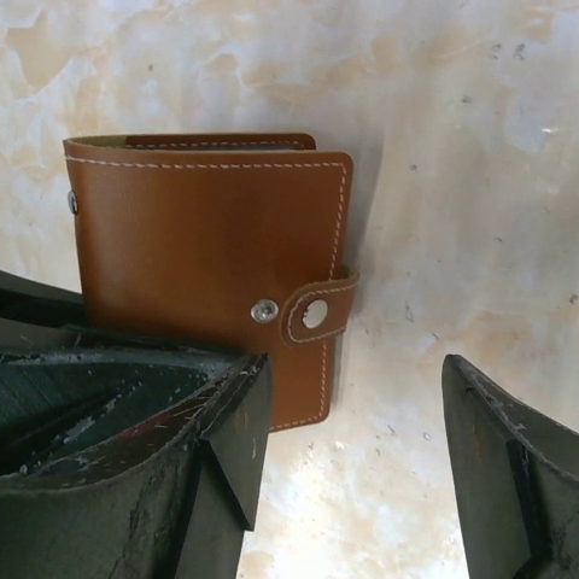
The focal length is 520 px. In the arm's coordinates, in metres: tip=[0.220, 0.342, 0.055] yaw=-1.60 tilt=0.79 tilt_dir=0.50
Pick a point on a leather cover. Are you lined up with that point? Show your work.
Leather cover: pixel (211, 211)
Where the gripper would land if lowered straight down: (406, 331)
Gap right in the picture ≈ -0.037 m
Gap up in the picture ≈ 0.043 m
Picture right, in the arm's axes = (cos(yaw), sin(yaw)) = (cos(-1.60), sin(-1.60)) = (-0.029, -1.000)
Picture up, in the arm's axes = (-sin(yaw), cos(yaw)) = (1.000, -0.029)
Move = gap right × picture right + gap up × picture up = -0.037 × (-0.029, -1.000) + 0.043 × (1.000, -0.029) = (0.044, 0.036) m
Goal = tip + move = (0.220, 0.342) + (0.044, 0.036) = (0.264, 0.378) m
Length of the move = √(0.044² + 0.036²) = 0.057 m
Lined up (within 0.02 m)? 0.057 ≥ 0.02, so no
